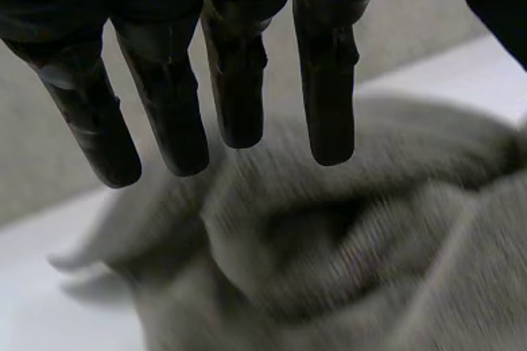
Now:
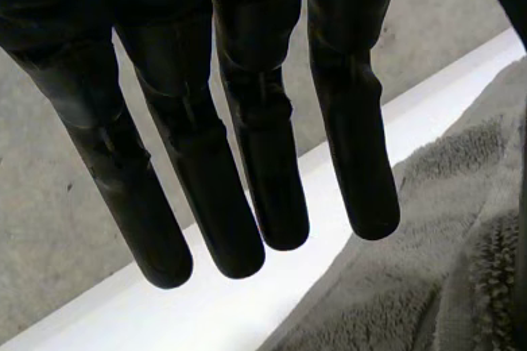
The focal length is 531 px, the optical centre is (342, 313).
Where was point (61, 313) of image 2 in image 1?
out of view
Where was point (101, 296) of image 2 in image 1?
[41, 232]
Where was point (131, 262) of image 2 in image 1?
[73, 200]
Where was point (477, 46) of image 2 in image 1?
[441, 52]
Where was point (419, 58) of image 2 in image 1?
[386, 52]
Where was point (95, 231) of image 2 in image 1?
[39, 162]
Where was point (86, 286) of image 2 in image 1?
[23, 216]
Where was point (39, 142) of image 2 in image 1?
out of view
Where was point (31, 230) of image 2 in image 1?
out of view
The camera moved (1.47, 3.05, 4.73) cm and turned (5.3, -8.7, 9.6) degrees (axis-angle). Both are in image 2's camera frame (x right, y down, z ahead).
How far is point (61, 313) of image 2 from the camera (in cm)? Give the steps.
In image 1: out of view, so can't triangulate
Depth by eye ≈ 52.5 cm
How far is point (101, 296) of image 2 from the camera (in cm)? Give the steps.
In image 1: (41, 232)
Lens distortion: small
With the camera's turn undone = (41, 232) rotated by (-5.3, 8.7, -9.6) degrees = (136, 326)
Disparity in x = 136 - 101 = 35 px
Pixels from centre = 136 - 342 = -206 px
Depth = (focal length × move right - pixels from centre × move ahead) / disparity = (531 × 1.47 - (-206) × 4.73) / 35 = (780.57 - (-974.38)) / 35 = 1754.95 / 35 = 50.1 cm
